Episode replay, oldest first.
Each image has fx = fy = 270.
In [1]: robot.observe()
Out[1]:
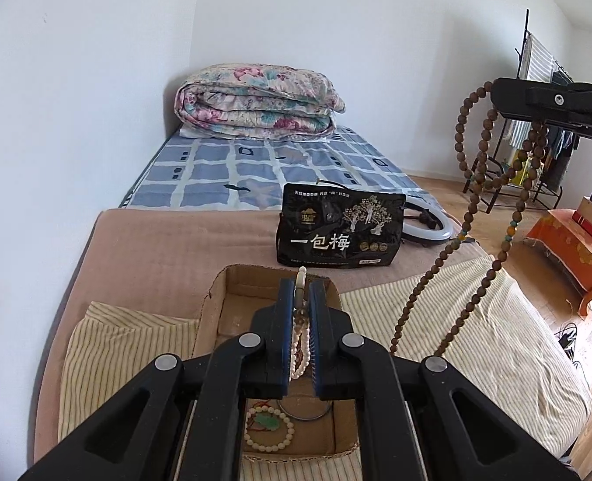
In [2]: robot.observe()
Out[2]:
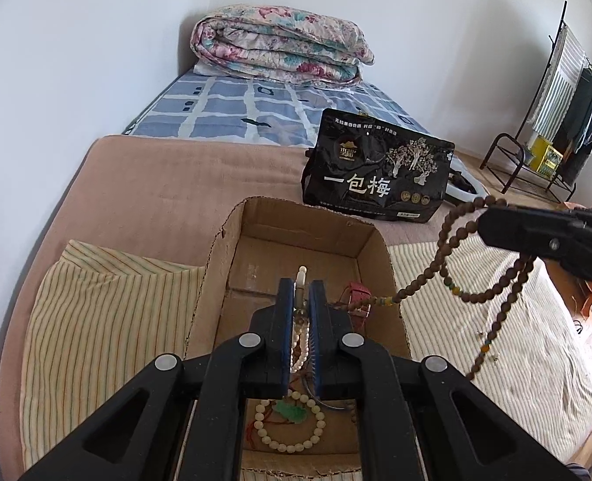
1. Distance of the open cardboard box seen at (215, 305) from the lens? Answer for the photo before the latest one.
Approx. 36 centimetres.
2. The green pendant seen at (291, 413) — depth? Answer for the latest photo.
Approx. 20 centimetres.
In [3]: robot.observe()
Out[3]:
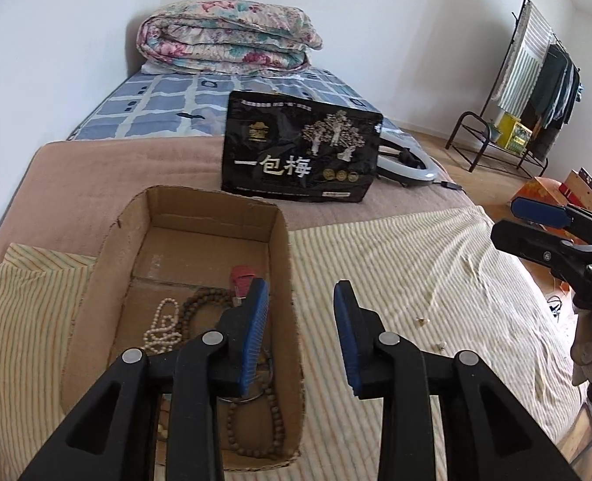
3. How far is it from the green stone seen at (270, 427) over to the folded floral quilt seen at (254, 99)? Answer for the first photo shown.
Approx. 111 centimetres.
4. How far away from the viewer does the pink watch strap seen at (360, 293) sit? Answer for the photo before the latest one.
Approx. 24 centimetres.
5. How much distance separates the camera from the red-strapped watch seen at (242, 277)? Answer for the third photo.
Approx. 23 centimetres.
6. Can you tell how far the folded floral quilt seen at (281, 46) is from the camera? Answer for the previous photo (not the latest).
Approx. 84 centimetres.
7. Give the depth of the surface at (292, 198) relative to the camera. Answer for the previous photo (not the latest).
Approx. 42 centimetres.
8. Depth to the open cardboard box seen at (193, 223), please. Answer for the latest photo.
Approx. 31 centimetres.
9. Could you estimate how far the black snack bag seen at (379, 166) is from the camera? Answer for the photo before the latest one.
Approx. 39 centimetres.
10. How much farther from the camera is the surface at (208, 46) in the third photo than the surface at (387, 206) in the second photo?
38 centimetres.
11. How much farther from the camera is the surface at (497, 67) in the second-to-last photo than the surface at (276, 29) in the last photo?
50 centimetres.
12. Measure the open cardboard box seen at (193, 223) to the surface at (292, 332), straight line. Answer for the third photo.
Approx. 18 centimetres.
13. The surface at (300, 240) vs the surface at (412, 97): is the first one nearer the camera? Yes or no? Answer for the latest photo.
Yes.
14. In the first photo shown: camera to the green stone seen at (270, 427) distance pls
Approx. 25 centimetres.
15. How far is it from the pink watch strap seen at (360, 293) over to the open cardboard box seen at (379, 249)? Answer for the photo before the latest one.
Approx. 8 centimetres.
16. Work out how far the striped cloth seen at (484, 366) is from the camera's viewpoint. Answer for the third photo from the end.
Approx. 34 centimetres.
